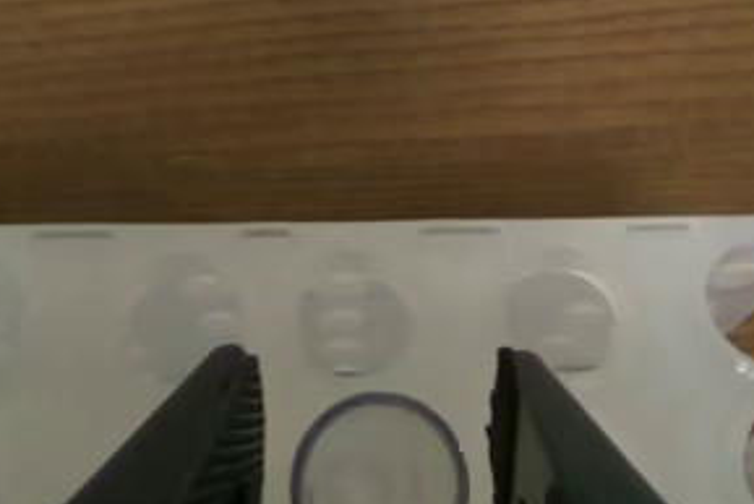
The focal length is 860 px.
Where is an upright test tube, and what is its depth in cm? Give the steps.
Pixel: (377, 481)
Endpoints: (293, 489), (465, 489)
Apparent size = 465 - 293 = 172 px
Real size: about 2.5 cm
Depth = focal length * real size / apparent size = 860 * 2.5 / 172 = 12.5 cm
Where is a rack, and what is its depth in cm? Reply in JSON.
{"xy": [63, 340], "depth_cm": 12.8}
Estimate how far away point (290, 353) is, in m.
0.13
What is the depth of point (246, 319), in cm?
13.1
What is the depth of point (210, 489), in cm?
8.4
